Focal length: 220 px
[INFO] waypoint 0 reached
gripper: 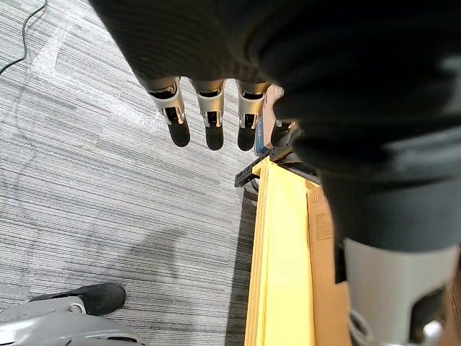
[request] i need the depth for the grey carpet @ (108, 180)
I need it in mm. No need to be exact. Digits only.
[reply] 604
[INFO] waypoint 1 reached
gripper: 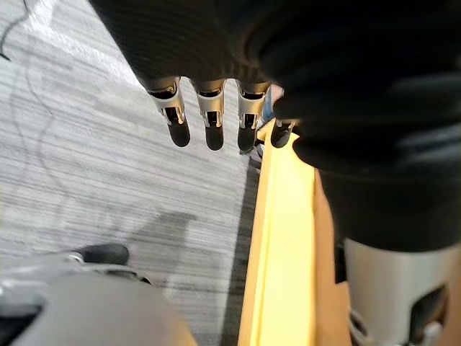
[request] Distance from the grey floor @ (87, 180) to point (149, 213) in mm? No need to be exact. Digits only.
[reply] 171
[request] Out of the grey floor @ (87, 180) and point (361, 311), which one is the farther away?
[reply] grey floor @ (87, 180)
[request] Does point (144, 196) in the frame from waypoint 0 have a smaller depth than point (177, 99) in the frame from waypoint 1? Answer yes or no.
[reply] No
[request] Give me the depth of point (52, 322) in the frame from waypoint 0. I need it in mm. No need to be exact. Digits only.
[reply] 197
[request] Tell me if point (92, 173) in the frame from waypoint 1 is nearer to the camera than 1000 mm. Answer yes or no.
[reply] Yes
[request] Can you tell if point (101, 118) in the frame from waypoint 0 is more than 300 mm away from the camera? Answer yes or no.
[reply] Yes
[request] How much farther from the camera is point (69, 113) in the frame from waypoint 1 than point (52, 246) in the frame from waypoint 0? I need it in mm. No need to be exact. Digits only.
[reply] 80
